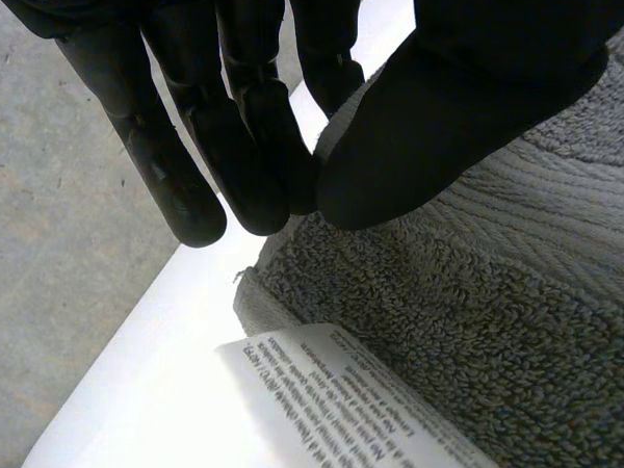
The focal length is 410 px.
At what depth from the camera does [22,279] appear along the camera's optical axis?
446mm

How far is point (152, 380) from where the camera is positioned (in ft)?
1.103

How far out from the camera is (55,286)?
1.517ft

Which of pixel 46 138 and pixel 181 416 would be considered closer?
pixel 181 416

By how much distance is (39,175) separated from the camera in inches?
17.41

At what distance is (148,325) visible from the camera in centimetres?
42.9

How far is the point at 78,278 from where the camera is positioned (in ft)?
1.552

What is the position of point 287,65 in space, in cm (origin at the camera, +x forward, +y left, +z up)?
(56.8, 3.4, 23.4)

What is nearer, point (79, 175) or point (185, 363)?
point (185, 363)

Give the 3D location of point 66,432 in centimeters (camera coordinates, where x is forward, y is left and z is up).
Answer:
(41.6, 25.6, -20.7)

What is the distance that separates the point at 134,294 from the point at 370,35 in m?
0.422

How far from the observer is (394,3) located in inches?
19.17

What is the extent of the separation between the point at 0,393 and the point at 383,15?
2.037 ft

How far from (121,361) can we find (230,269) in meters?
0.177

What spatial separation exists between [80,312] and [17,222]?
123 millimetres

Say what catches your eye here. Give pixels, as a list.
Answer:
- white printed label (328, 403)

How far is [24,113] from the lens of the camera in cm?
42.9
